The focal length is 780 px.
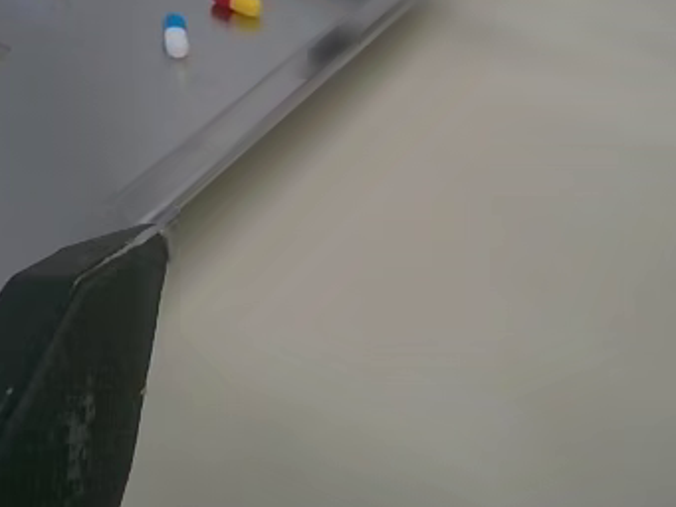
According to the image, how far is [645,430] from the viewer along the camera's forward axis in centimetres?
15.9

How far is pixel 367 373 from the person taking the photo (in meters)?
0.164

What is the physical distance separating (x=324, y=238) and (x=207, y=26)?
10.7cm

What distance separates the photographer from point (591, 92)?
25.1 cm

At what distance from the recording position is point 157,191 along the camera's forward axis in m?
0.162

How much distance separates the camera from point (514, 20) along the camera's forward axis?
282 millimetres

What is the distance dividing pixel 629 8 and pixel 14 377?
0.295 m

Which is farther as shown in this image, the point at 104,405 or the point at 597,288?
the point at 597,288

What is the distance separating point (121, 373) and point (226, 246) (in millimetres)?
102

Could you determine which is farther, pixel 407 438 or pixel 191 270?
pixel 191 270

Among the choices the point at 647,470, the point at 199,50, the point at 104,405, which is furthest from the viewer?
the point at 199,50

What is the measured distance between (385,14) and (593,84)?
0.078 meters

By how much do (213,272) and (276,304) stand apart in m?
0.017

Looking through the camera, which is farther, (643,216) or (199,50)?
(199,50)

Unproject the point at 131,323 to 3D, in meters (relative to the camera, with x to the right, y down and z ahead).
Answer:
(-0.023, 0.008, 0.089)

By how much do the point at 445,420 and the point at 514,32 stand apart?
168 millimetres

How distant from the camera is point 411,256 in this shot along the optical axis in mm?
189

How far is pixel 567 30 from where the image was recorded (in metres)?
0.279

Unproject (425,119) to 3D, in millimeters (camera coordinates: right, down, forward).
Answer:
(26, -40, 231)

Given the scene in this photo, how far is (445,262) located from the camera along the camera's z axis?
18.9cm

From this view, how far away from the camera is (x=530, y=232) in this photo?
19.9cm

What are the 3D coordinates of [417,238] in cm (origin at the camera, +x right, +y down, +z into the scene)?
(2.0, -0.4, 19.4)

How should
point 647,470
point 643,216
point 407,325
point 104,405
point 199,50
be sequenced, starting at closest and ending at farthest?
point 104,405
point 647,470
point 407,325
point 643,216
point 199,50
